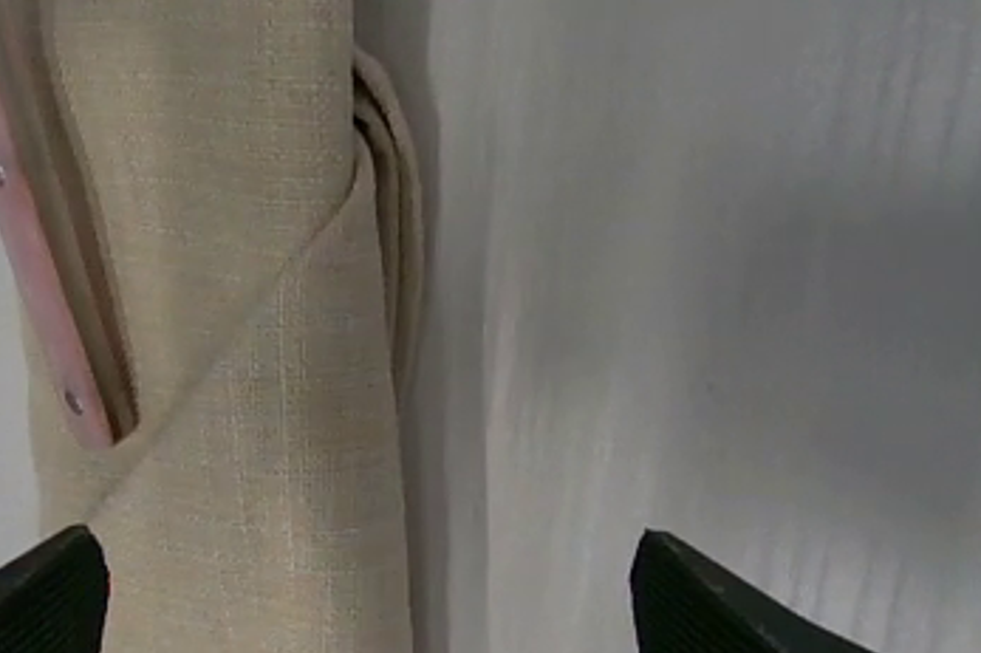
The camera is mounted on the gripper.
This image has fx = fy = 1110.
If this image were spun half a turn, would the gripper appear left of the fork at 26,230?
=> yes
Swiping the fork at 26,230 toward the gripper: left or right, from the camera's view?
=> right
